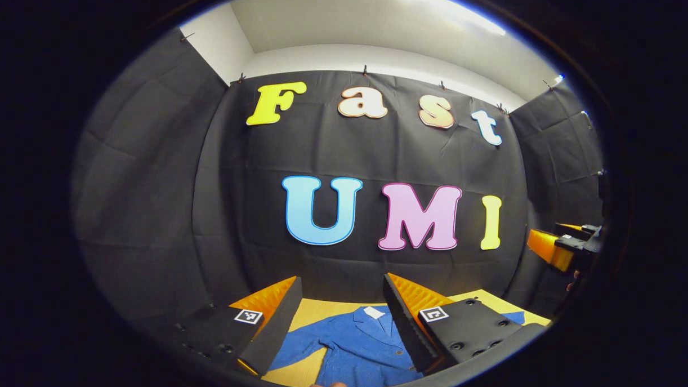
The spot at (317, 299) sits 665 millimeters from the camera.
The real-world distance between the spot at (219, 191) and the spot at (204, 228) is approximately 208 millimeters.
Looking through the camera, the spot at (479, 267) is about 700 millimeters away.
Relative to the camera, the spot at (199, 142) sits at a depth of 651 millimeters.
